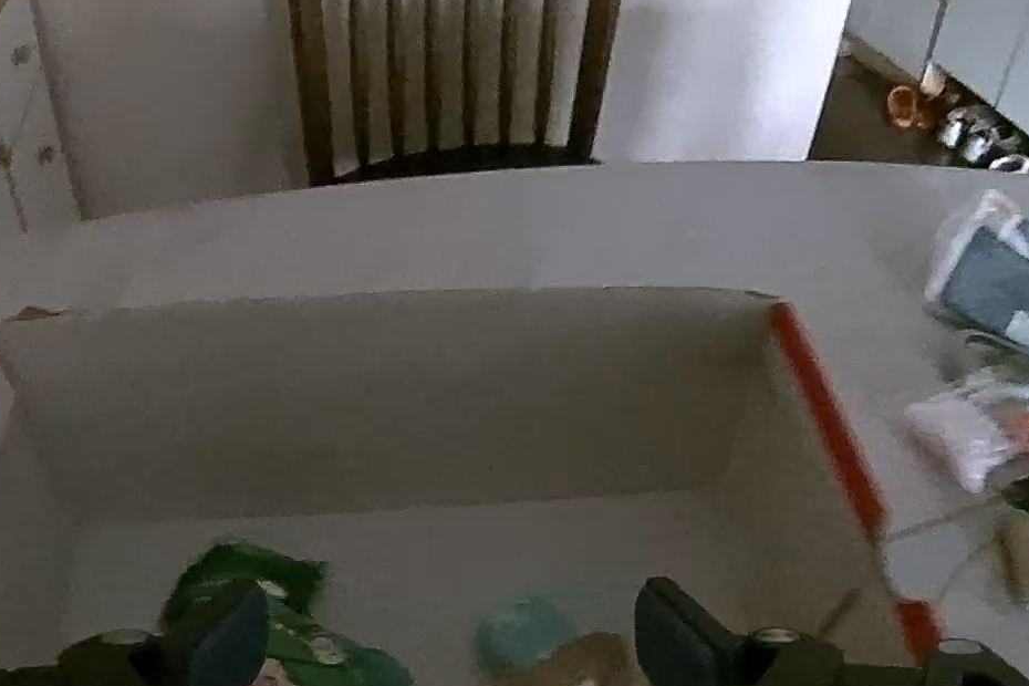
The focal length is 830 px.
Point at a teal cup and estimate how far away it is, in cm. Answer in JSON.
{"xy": [529, 627], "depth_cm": 27.3}
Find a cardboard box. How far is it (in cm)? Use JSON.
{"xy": [372, 423], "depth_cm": 29.3}
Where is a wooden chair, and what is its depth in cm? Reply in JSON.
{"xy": [455, 41], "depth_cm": 102.8}
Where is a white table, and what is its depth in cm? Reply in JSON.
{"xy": [463, 224], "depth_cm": 46.5}
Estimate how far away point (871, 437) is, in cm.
36.9
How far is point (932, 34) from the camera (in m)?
2.213
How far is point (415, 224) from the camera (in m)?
0.464
